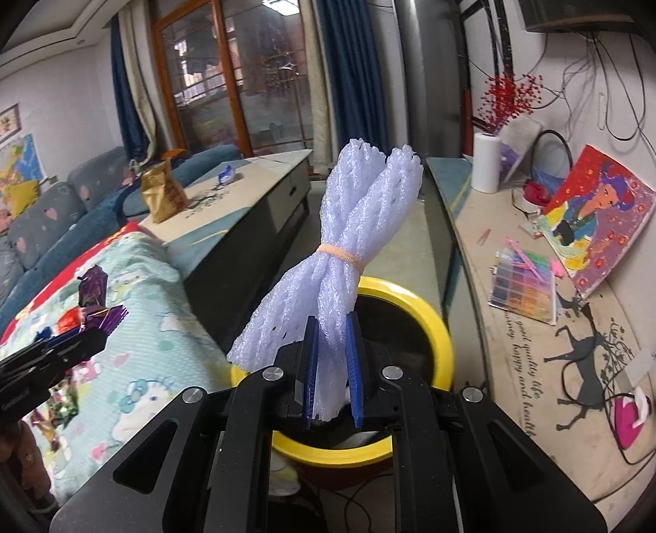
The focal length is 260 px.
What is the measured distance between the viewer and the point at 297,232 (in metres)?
1.520

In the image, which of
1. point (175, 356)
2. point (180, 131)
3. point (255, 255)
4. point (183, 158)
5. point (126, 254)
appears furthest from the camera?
point (180, 131)

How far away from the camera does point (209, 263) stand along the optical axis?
0.707 meters

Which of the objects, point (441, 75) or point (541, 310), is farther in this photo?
point (441, 75)

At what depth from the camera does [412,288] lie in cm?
105.9

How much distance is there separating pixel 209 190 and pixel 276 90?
1.433m

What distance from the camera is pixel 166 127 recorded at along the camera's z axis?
2.074 meters

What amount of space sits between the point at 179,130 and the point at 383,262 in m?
2.589

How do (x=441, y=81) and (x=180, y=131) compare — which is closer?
(x=441, y=81)

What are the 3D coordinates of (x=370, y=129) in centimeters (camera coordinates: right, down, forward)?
(31.1, -100.5, 170.2)

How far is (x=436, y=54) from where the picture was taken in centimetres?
103.5

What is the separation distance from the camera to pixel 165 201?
952 mm

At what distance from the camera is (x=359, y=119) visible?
64.13 inches

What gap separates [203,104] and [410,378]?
2926mm

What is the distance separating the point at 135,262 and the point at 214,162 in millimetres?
1708

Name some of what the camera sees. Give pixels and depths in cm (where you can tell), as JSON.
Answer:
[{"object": "coffee table", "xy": [244, 197], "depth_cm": 100.0}, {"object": "bin", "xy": [417, 307], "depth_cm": 33.1}, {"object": "low TV cabinet", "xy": [534, 332], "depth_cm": 32.7}, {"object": "wrapper", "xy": [97, 300]}, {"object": "painting", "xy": [602, 218]}, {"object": "paper roll", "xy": [486, 163], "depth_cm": 67.3}]

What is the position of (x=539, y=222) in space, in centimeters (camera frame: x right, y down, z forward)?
(56.6, -11.5, 51.6)

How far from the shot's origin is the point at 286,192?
127.3 centimetres
